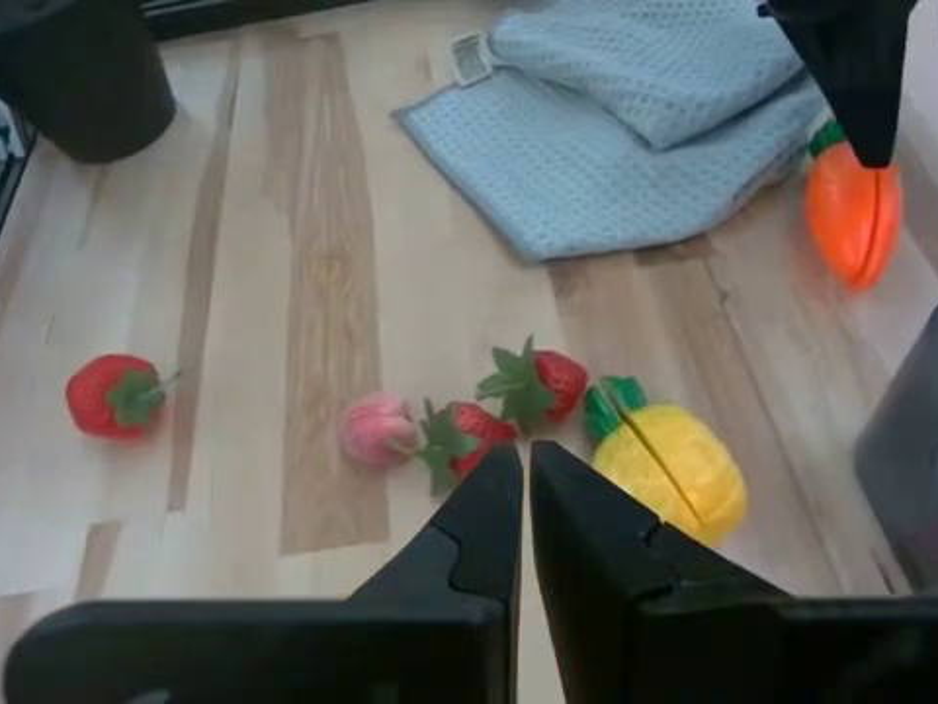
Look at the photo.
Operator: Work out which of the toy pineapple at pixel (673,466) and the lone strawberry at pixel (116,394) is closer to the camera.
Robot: The toy pineapple
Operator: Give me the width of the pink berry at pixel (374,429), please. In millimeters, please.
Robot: About 31 mm
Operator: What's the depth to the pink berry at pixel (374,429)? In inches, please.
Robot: About 10.2 in
